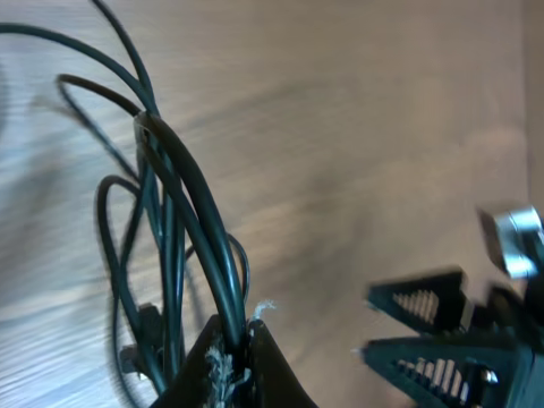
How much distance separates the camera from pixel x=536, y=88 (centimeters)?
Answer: Somewhere near 75 centimeters.
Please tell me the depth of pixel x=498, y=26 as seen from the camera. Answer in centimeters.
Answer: Close to 67 centimeters.
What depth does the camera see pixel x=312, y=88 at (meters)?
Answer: Its depth is about 0.40 meters.
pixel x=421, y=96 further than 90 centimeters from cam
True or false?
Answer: False
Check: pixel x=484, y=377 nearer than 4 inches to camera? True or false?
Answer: False
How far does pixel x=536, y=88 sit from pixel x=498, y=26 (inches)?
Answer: About 7 inches.
